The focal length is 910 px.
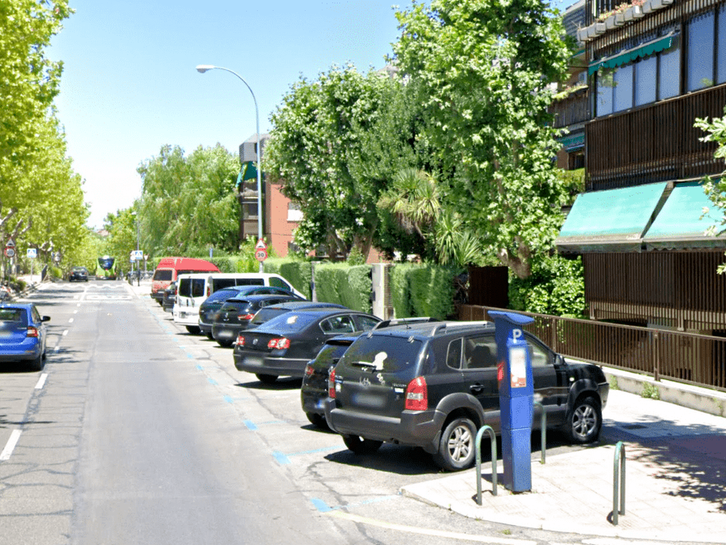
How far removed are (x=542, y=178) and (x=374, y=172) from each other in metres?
13.8

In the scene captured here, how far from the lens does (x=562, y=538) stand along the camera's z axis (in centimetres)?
778

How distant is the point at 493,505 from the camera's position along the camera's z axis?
8727mm

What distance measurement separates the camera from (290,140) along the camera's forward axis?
139ft

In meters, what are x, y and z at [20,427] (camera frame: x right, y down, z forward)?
(-4.87, 2.20, 13.26)

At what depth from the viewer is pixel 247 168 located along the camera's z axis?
68101 millimetres

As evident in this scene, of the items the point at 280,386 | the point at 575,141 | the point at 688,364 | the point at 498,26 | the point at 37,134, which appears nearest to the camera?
the point at 688,364

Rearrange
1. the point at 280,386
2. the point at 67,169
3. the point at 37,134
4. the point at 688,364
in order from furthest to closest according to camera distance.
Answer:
the point at 67,169 > the point at 37,134 > the point at 280,386 > the point at 688,364

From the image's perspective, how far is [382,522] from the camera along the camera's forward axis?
328 inches

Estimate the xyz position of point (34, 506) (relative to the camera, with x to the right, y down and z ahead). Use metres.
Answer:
(-3.11, 2.22, 8.83)

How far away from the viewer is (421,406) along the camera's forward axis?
32.3ft

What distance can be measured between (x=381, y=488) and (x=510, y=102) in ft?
45.7

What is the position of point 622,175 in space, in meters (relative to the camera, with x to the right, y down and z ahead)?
(5.76, -2.16, 20.01)

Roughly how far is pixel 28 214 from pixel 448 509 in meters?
63.6

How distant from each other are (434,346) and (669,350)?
265 inches

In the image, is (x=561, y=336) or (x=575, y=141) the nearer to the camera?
(x=561, y=336)

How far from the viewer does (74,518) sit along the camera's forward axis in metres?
8.41

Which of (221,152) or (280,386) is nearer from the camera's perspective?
(280,386)

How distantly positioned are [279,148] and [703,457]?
34125mm

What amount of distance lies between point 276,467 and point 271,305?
12.6 metres

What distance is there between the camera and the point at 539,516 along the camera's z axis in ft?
27.3

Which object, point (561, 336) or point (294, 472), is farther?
point (561, 336)

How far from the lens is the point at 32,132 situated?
92.0 feet
